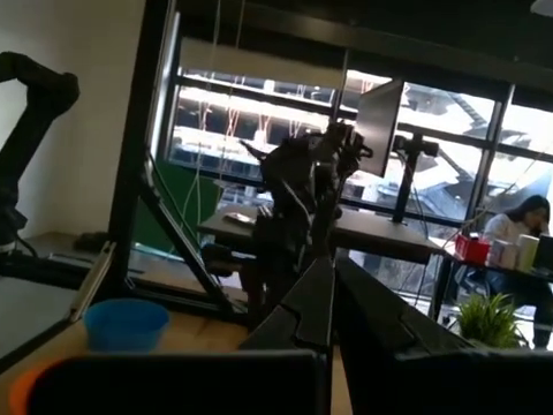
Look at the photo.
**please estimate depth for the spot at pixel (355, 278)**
The depth is 8.8 centimetres.

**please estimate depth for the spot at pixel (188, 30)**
The depth is 351.5 centimetres.

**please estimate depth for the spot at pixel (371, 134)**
The depth is 129.1 centimetres.

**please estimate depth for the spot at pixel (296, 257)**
The depth is 43.2 centimetres.

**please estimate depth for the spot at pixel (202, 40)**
The depth is 352.0 centimetres.

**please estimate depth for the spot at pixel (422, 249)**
The depth is 117.7 centimetres.

